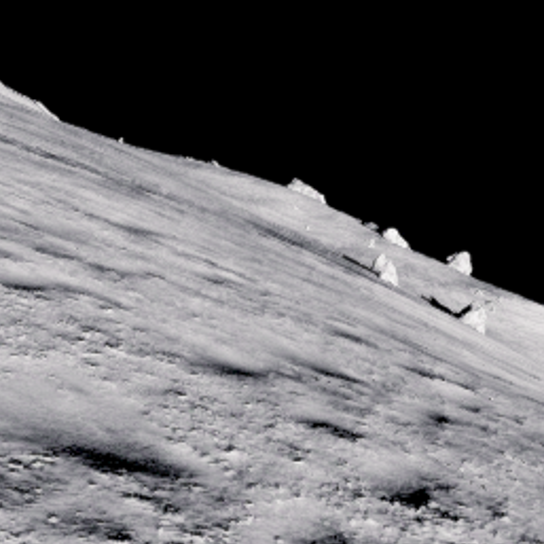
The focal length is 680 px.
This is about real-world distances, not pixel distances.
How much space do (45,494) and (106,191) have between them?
11.6 metres

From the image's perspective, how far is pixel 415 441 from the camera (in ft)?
21.9

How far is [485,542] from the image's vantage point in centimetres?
489

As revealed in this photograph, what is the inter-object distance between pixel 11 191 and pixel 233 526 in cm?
846

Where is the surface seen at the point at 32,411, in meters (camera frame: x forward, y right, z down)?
(4.30, -1.59, 0.93)

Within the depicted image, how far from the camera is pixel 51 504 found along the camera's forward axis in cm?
342

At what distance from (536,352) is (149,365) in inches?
2427

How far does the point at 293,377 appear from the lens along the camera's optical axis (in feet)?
23.7

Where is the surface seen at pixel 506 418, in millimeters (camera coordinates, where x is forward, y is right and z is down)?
(9354, 3130, 2004)

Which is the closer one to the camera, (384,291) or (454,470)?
(454,470)

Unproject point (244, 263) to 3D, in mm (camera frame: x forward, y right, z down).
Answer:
(12803, -565, -121)

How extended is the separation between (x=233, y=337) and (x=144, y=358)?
6.31 feet

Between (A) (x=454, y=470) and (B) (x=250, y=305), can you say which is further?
(B) (x=250, y=305)

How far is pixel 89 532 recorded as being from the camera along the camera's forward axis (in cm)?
332

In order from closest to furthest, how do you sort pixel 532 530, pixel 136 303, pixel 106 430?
pixel 106 430 → pixel 532 530 → pixel 136 303

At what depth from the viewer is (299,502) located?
175 inches

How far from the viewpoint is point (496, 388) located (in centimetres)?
1123

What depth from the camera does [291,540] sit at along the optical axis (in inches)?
156

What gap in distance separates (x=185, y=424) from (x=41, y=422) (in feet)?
3.74

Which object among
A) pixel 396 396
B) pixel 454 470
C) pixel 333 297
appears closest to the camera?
pixel 454 470

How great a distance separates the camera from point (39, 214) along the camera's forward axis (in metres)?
10.1

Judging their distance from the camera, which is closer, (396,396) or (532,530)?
(532,530)

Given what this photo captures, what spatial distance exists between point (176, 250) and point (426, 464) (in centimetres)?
647
